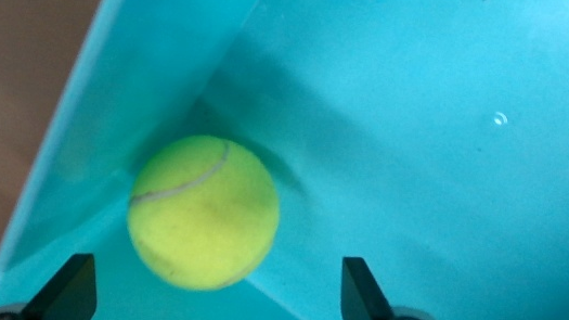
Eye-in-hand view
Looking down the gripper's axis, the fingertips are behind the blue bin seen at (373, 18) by 0.009 m.
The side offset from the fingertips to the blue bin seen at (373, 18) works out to 0.059 m to the right.
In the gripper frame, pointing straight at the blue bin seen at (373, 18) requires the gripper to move up.
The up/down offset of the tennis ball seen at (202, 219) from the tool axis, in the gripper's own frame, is 0.019 m up.
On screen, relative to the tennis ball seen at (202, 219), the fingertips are lower.
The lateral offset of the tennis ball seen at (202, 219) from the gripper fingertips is 0.007 m to the left.
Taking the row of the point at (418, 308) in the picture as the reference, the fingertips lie above it.
